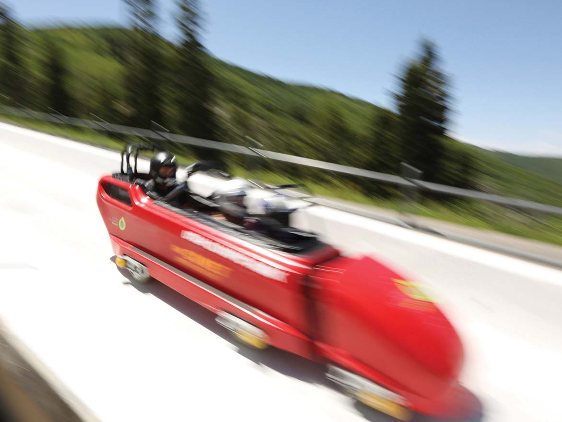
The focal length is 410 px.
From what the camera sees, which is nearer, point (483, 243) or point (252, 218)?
point (252, 218)

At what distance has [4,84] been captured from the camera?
35473mm

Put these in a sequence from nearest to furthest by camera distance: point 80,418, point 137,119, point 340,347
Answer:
1. point 80,418
2. point 340,347
3. point 137,119

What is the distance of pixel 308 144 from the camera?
35.1 m

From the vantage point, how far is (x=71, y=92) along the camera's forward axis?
34.3 m

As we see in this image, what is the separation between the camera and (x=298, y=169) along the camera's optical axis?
527 centimetres

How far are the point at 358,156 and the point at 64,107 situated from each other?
24.9 metres

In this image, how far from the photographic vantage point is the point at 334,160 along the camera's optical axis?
105 feet

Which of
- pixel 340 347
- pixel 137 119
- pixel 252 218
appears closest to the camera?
pixel 340 347

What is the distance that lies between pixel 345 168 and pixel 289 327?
217 centimetres

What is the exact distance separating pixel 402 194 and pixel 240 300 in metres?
2.02

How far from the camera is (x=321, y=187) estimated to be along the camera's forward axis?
17.4 ft

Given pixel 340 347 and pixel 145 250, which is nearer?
pixel 340 347

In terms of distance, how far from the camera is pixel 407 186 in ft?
12.0

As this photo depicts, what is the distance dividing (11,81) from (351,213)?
130 feet

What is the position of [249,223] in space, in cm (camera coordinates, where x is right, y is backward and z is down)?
(-19, -246, 8)

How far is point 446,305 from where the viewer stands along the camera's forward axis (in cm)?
286

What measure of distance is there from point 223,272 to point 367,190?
3043mm

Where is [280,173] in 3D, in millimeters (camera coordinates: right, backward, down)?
(-20, -5169, -468)

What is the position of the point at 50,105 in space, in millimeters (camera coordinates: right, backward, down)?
(-19375, -32947, -8838)

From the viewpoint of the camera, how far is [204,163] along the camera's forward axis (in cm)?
304

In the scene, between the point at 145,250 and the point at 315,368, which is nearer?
the point at 315,368

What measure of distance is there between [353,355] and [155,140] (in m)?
6.31
